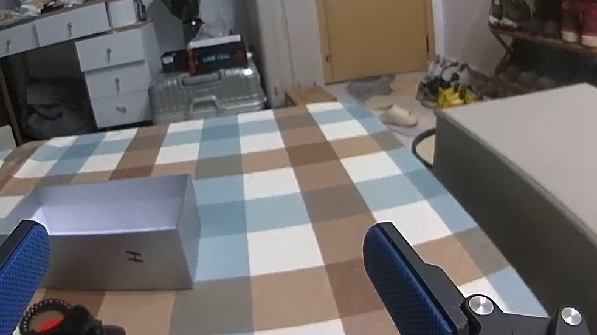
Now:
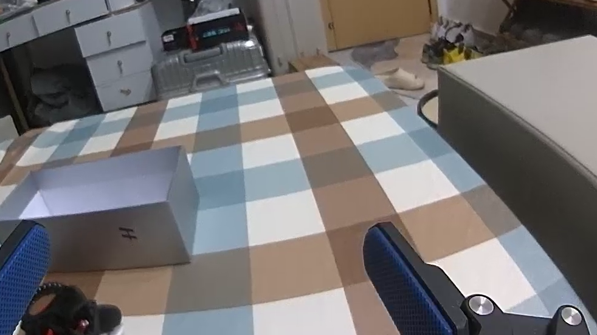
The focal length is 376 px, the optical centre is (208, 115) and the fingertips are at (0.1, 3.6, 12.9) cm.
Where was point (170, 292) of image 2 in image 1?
[172, 315]
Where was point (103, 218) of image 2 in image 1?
[108, 240]
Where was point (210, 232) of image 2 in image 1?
[212, 259]
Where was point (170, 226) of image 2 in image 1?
[177, 253]
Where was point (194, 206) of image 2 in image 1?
[197, 233]
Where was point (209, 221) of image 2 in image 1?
[210, 248]
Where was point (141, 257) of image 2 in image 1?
[145, 280]
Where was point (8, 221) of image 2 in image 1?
[7, 230]
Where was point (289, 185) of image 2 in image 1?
[289, 218]
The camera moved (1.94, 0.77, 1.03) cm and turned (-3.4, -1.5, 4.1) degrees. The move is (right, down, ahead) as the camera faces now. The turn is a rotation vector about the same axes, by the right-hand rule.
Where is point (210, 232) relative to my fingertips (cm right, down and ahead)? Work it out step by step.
Match in image 1: (212, 259)
Lens distortion: small
With the camera's turn undone = (212, 259) rotated by (3.4, 1.5, -4.1) degrees = (231, 233)
Parallax in x = 231 − 210 = 21 px
Pixels from centre = 231 − 208 = 23 px
Depth = (focal length × move right − pixels from centre × move ahead) / parallax = (376 × 1.94 − 23 × 1.03) / 21 = (729.44 − 23.69) / 21 = 705.75 / 21 = 33.6 cm
Right of the camera ≈ 0.2 cm
Down from the camera ≈ 10.8 cm
Offset = (right, down, depth) − fingertips = (0.2, 10.8, 33.6) − (0.1, 3.6, 12.9) = (0.1, 7.2, 20.7) cm
Would the fingertips close on that exact spot? no
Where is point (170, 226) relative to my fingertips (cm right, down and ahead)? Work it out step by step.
Match in image 1: (177, 253)
Lens distortion: small
With the camera's turn undone = (177, 253) rotated by (3.4, 1.5, -4.1) degrees = (196, 229)
Parallax in x = 196 − 170 = 26 px
Pixels from centre = 196 − 208 = -12 px
Depth = (focal length × move right − pixels from centre × move ahead) / parallax = (376 × 1.94 − (-12) × 1.03) / 26 = (729.44 − (-12.36)) / 26 = 741.8 / 26 = 28.5 cm
Right of the camera ≈ -3.0 cm
Down from the camera ≈ 8.8 cm
Offset = (right, down, depth) − fingertips = (-3.0, 8.8, 28.5) − (0.1, 3.6, 12.9) = (-3.1, 5.2, 15.6) cm
Would the fingertips close on that exact spot? no
